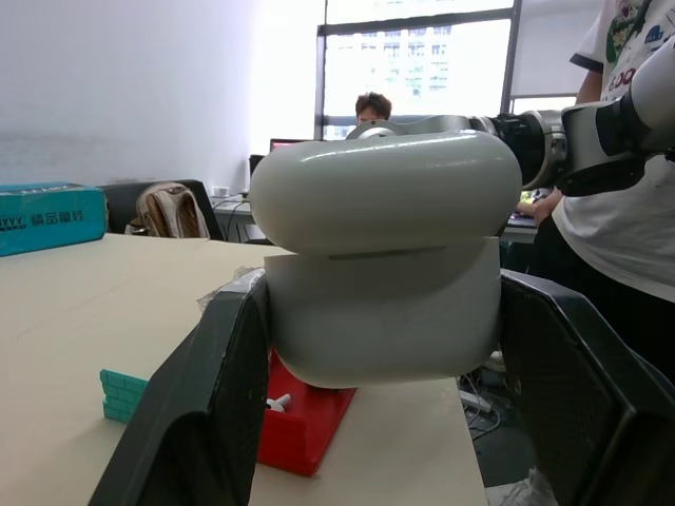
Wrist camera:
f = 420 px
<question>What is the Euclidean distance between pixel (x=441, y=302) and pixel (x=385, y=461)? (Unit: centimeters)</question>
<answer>Roughly 20.6 cm</answer>
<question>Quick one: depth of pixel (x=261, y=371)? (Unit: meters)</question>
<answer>Roughly 0.085 m</answer>
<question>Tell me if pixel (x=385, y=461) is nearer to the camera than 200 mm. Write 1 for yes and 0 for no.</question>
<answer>0</answer>
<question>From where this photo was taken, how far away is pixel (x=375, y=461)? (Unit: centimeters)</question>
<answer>Roughly 25.6 cm</answer>
